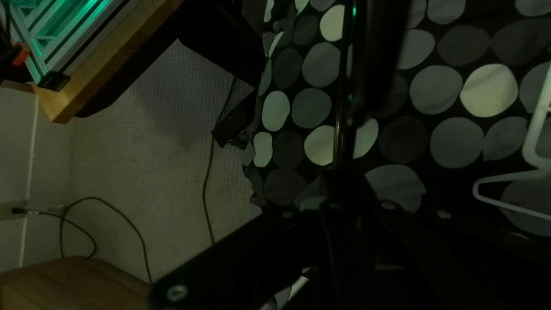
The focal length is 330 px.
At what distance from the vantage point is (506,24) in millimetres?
346

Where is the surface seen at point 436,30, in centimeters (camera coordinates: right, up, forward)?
(18.0, 13.9, 37.3)

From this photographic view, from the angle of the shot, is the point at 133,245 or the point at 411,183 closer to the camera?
the point at 411,183

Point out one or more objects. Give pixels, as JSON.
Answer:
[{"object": "wire leg", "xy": [539, 112]}]

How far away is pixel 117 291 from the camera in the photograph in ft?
4.198

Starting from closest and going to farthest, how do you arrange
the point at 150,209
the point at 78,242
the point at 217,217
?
the point at 217,217, the point at 150,209, the point at 78,242

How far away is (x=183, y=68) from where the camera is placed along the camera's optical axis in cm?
139.4

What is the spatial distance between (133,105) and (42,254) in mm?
820

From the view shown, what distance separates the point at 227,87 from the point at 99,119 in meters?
0.680

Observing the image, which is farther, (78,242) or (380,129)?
(78,242)

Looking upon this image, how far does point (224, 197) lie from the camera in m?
1.310

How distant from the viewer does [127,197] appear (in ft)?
4.875

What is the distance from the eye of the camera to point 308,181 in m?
0.447

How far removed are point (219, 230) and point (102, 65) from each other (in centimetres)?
86.3

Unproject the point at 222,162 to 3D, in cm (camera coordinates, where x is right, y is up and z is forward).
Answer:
(-21.1, -3.2, 132.0)

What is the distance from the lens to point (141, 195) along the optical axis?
145.9cm

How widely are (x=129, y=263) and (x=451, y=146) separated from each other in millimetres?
1462

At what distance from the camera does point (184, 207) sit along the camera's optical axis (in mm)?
1375
